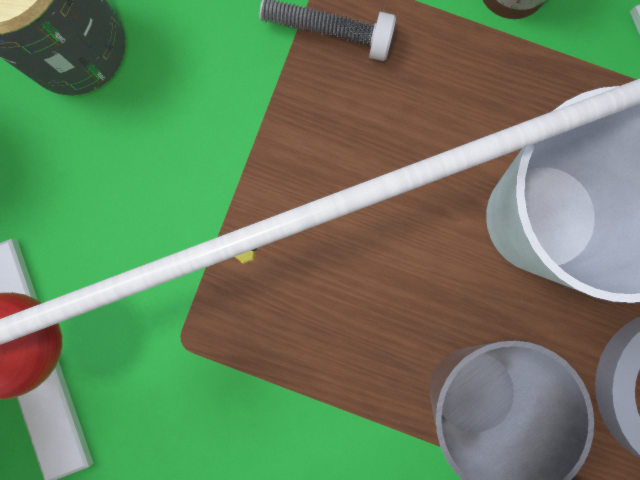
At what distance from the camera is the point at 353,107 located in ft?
1.36

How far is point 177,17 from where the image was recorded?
42.2 cm

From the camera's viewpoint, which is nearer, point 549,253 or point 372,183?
point 372,183

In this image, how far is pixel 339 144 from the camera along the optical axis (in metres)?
0.41

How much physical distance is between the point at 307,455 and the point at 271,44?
11.22 inches

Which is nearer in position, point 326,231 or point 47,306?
point 47,306

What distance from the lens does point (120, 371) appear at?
15.89 inches

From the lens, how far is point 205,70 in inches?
16.49

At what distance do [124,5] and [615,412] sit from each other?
0.43 metres

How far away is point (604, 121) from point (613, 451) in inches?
10.14

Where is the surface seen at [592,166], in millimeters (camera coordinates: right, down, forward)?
(129, -35, 282)

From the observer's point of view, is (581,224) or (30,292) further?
(30,292)

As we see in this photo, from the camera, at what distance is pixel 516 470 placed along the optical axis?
1.110 ft

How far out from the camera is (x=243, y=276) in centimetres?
40.8

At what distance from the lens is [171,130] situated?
416 millimetres

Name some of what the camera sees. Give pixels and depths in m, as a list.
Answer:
- cup [511, 413]: 0.393 m

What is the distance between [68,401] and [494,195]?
0.30 meters

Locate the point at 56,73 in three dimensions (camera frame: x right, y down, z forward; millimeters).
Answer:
(-165, -104, 372)
